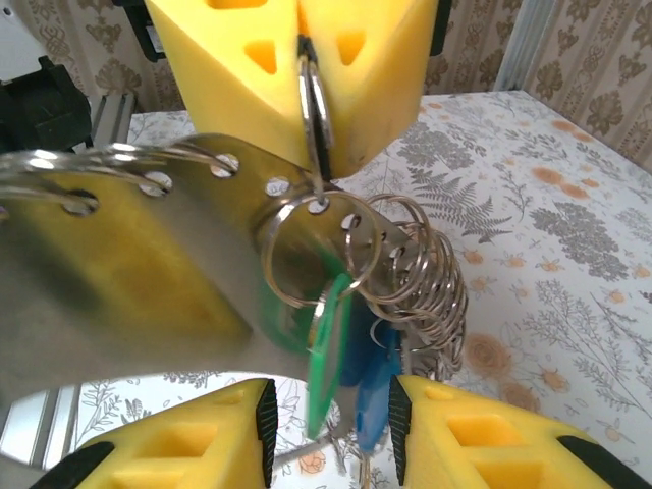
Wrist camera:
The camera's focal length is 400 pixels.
Report the depth value at pixel column 197, row 64. [millimeters] Return JSON.
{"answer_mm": 65}
In this picture, how far from the camera is pixel column 348, row 162? [millimeters] Return JSON.
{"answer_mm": 67}
How far is pixel column 289, row 30 away from pixel column 197, row 64? [millimeters] Return JSON.
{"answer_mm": 16}
Please determine how far apart pixel column 63, row 448 and pixel column 463, row 373 are. [millimeters] Return JSON.
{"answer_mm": 286}
Report the depth value at pixel column 463, row 373. [millimeters] Return JSON.
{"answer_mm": 312}
